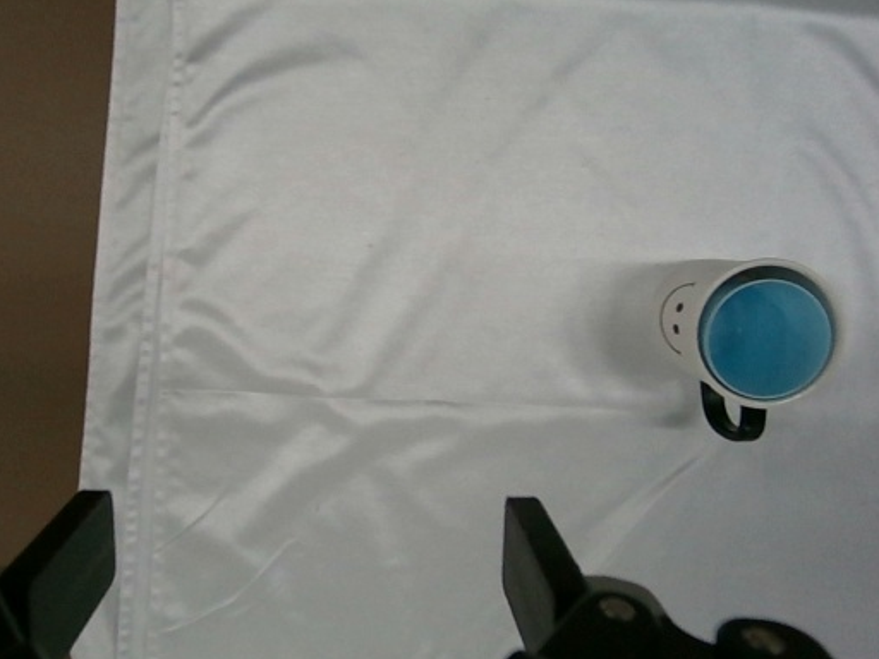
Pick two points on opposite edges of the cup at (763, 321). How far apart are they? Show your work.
True size ≈ 9.6 cm
Edges: (688, 370), (823, 283)
Size in the image = √((823 − 688)² + (370 − 283)²) = 161 px
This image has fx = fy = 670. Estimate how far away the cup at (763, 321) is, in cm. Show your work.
Depth = focal length × true size / size in the image = 670 × 9.6 / 161 = 40.0 cm
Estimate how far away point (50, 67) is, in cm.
52.3
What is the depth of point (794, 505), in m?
0.504
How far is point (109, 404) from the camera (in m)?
0.535
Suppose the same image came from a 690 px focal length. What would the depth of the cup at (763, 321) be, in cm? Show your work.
Depth = focal length × true size / size in the image = 690 × 9.6 / 161 = 41.1 cm
